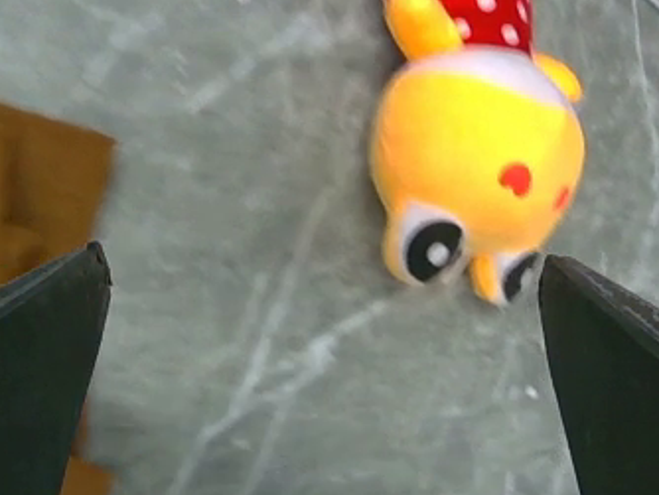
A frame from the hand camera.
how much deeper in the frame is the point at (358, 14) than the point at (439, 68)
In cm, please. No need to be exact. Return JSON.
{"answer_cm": 7}
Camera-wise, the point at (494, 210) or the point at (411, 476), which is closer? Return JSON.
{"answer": "point at (494, 210)"}
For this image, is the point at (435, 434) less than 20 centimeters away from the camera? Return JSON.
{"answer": false}
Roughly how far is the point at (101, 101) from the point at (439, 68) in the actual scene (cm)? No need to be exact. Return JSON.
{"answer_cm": 15}
